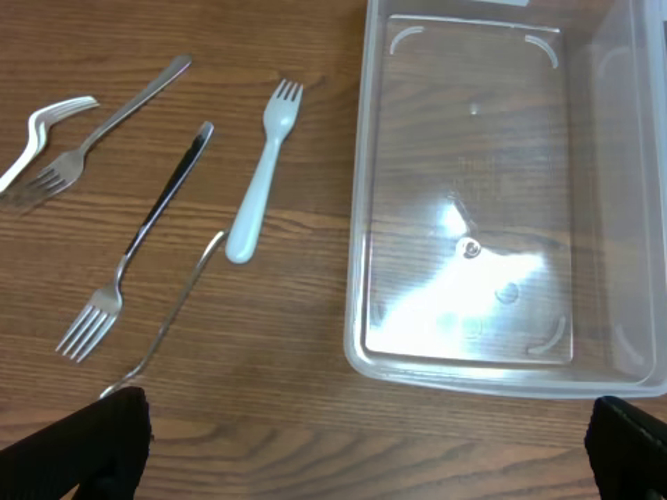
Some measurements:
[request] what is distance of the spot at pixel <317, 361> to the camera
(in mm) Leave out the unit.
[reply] 332
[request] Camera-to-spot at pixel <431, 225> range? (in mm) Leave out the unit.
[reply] 352
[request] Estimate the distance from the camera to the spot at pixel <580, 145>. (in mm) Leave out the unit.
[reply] 361
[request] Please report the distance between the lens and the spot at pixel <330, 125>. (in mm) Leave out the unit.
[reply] 375
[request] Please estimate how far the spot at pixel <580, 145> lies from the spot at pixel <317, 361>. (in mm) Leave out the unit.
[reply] 278
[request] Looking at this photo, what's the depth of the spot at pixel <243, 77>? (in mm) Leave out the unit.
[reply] 388
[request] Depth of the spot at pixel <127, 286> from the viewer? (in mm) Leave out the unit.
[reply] 351
